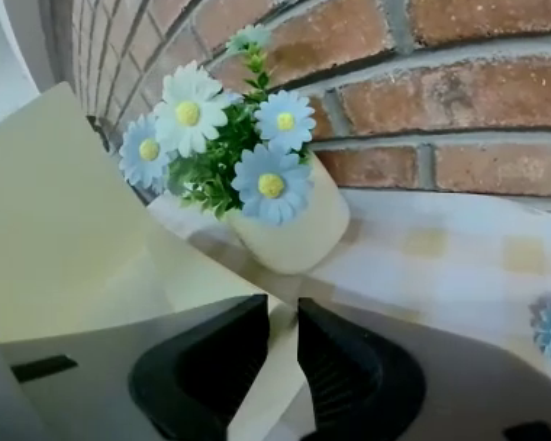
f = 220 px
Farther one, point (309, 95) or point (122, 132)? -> Point (122, 132)
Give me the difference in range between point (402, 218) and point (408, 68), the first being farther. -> Roughly 0.065 m
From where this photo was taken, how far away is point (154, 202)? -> Roughly 0.583 m
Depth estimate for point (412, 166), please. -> Roughly 0.163 m
